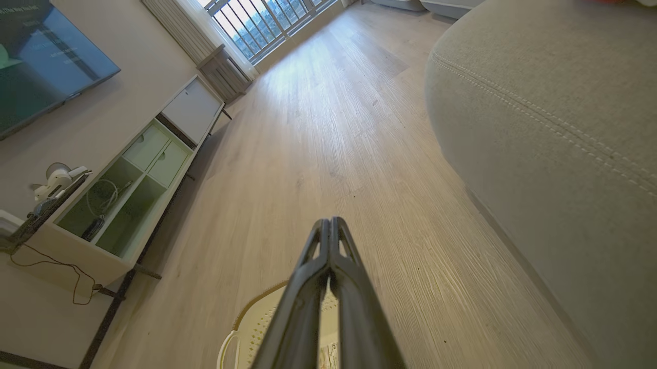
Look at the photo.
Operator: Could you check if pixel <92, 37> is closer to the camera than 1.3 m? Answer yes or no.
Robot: No
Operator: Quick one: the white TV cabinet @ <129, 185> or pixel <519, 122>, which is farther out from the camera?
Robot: The white TV cabinet @ <129, 185>
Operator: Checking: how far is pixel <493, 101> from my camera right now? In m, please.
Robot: About 0.27 m
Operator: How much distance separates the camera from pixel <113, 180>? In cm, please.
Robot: About 141 cm
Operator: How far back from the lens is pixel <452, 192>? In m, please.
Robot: About 0.63 m
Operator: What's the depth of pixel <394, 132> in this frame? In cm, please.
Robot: About 93 cm
